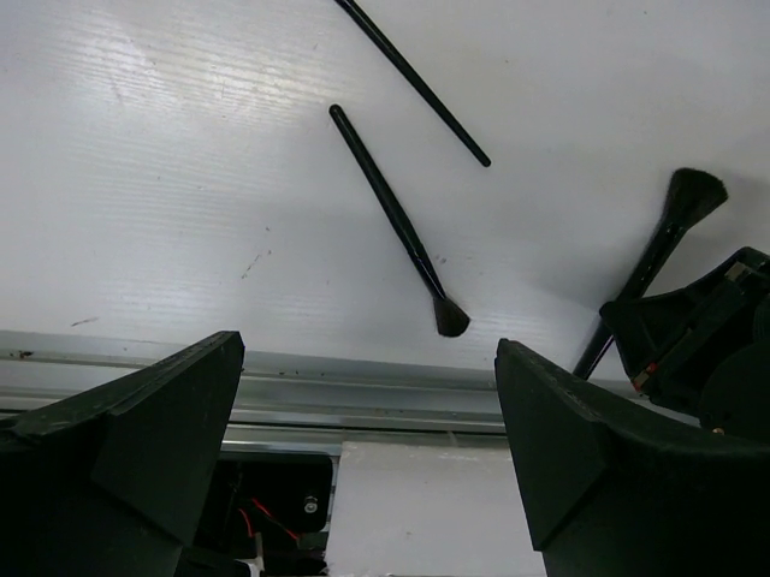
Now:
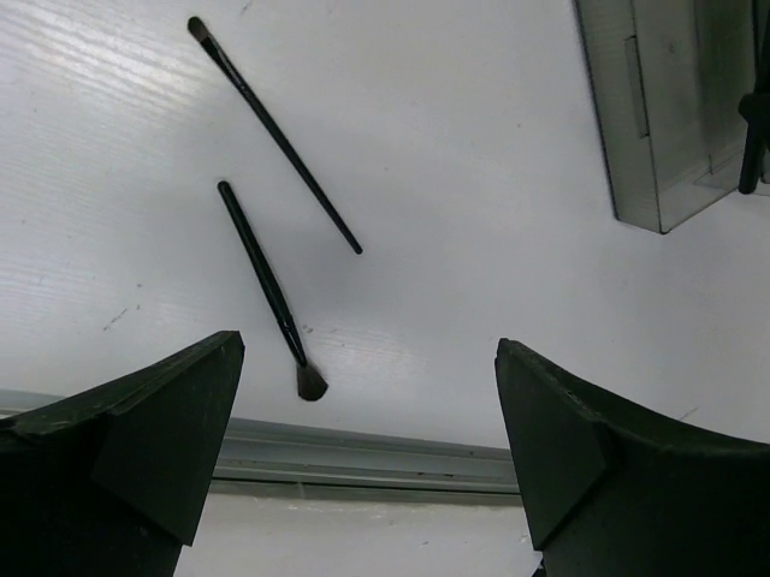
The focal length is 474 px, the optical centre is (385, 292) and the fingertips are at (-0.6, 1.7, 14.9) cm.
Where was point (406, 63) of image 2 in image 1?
out of view
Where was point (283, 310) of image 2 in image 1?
[413, 241]
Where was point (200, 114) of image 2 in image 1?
[302, 40]
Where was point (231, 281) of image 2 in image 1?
[356, 215]
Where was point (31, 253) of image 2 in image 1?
[170, 209]
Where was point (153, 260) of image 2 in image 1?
[277, 201]
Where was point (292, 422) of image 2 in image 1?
[436, 363]
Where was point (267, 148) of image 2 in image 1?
[376, 63]
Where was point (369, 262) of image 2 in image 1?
[499, 176]
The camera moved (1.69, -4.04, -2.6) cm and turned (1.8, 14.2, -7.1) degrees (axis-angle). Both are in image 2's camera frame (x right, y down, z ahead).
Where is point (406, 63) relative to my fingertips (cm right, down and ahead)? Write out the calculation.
In image 1: out of view, so can't triangulate
Depth ≈ 31.5 cm
Right of the camera ≈ 1.4 cm
Down from the camera ≈ -15.4 cm
From the fingertips = (right, down, depth) - fingertips = (1.4, -15.4, 31.5) - (-0.6, 1.7, 14.9) = (2.0, -17.1, 16.6) cm
If I closed now, would that point be between the fingertips? no
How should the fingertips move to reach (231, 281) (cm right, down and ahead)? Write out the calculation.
In image 1: (356, 215)
Lens distortion: small
With the camera's turn undone = (356, 215) rotated by (-1.8, -14.2, 7.1) degrees = (244, 217)
Parallax in y = 217 - 281 = -64 px
Pixels from centre = 217 - 292 = -75 px
Depth = (focal length * move down - pixels from centre * move ahead) / parallax = (474 * (-4.04) - (-75) * (-2.6)) / (-64) = (-1914.96 - 195) / (-64) = -2109.96 / (-64) = 33.0 cm
Right of the camera = (x - centre x) * depth / focal length = (231 - 385) * 33.0 / 474 = -10.7 cm
Down from the camera = (y - centre y) * depth / focal length = (281 - 292) * 33.0 / 474 = -0.8 cm
From the fingertips = (right, down, depth) - fingertips = (-10.7, -0.8, 33.0) - (-0.6, 1.7, 14.9) = (-10.1, -2.5, 18.1) cm
If I closed now, would that point be between the fingertips? no
